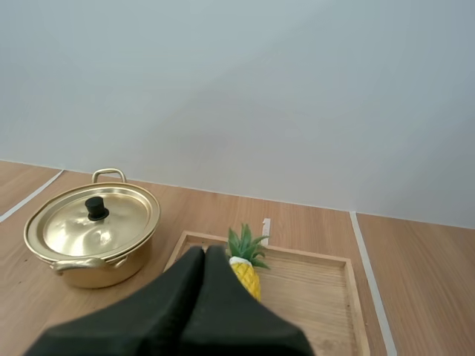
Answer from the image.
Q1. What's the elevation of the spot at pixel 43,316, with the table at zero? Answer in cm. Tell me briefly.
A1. It's 0.0 cm up.

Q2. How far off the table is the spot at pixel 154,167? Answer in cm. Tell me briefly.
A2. It's 3.7 cm up.

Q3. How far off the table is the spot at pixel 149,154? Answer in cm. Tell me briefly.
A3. It's 6.6 cm up.

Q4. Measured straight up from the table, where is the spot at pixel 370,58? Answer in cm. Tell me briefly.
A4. It's 27.9 cm up.

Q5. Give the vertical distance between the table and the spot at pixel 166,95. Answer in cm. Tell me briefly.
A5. Its height is 18.9 cm.

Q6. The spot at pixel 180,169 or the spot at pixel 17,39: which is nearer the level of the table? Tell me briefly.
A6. It's the spot at pixel 180,169.

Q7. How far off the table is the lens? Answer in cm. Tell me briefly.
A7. The camera is at 34.3 cm.

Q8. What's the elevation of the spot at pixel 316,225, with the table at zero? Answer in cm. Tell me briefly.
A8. Its height is 0.0 cm.

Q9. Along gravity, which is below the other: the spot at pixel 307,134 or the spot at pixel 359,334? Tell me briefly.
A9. The spot at pixel 359,334 is lower.

